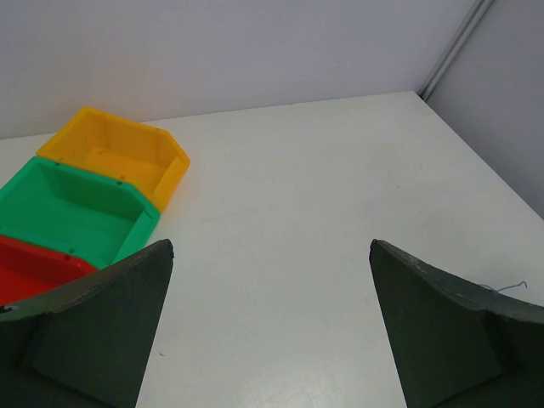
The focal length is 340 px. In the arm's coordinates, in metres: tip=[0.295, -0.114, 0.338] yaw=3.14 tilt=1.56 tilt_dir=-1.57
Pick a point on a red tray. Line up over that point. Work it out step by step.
Red tray: pixel (32, 269)
Where the gripper would land: (212, 389)
Error right in the image: about -0.238 m
Error up in the image: about 0.121 m
Image right, in the arm's axes = (cos(yaw), sin(yaw)) = (cos(3.14), sin(3.14)) = (-1.000, 0.002)
Image up, in the arm's axes = (-sin(yaw), cos(yaw)) = (-0.002, -1.000)
Move = error right * image right + error up * image up = -0.238 * (-1.000, 0.002) + 0.121 * (-0.002, -1.000) = (0.238, -0.121) m
Target = tip + move = (0.295, -0.114) + (0.238, -0.121) = (0.533, -0.235) m
Length of the move = sqrt(0.238^2 + (-0.121)^2) = 0.267 m
Lined up before moving (within 0.02 m)? 0.267 >= 0.02, so no
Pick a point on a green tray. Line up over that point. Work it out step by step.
Green tray: pixel (91, 217)
Where the gripper would land: (212, 389)
Error right in the image: about -0.206 m
Error up in the image: about 0.225 m
Image right, in the arm's axes = (cos(yaw), sin(yaw)) = (cos(3.14), sin(3.14)) = (-1.000, 0.002)
Image up, in the arm's axes = (-sin(yaw), cos(yaw)) = (-0.002, -1.000)
Move = error right * image right + error up * image up = -0.206 * (-1.000, 0.002) + 0.225 * (-0.002, -1.000) = (0.206, -0.225) m
Target = tip + move = (0.295, -0.114) + (0.206, -0.225) = (0.501, -0.339) m
Length of the move = sqrt(0.206^2 + (-0.225)^2) = 0.305 m
Lined up before moving (within 0.02 m)? 0.305 >= 0.02, so no
